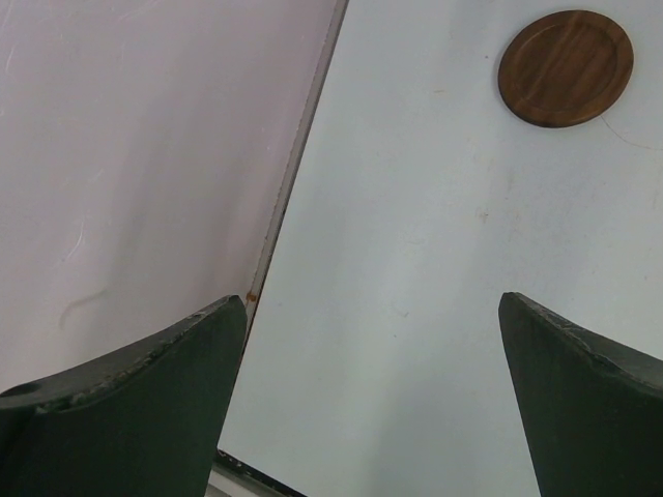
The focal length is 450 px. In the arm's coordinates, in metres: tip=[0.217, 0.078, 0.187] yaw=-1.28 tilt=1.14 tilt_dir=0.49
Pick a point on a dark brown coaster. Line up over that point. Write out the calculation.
Dark brown coaster: at (565, 68)
Spot straight below the gripper: (476, 330)
Error right in the picture ≈ 0.075 m
Error up in the picture ≈ 0.181 m
Picture right, in the arm's axes = (cos(yaw), sin(yaw)) = (cos(-1.28), sin(-1.28)) = (0.287, -0.958)
Picture up, in the arm's axes = (-sin(yaw), cos(yaw)) = (0.958, 0.287)
Move = error right × picture right + error up × picture up = 0.075 × (0.287, -0.958) + 0.181 × (0.958, 0.287) = (0.195, -0.020) m
New position = tip + move = (0.217, 0.078) + (0.195, -0.020) = (0.412, 0.058) m
Length of the move = √(0.195² + (-0.020)²) = 0.196 m
Lined up before the move (within 0.02 m)? 0.196 ≥ 0.02, so no
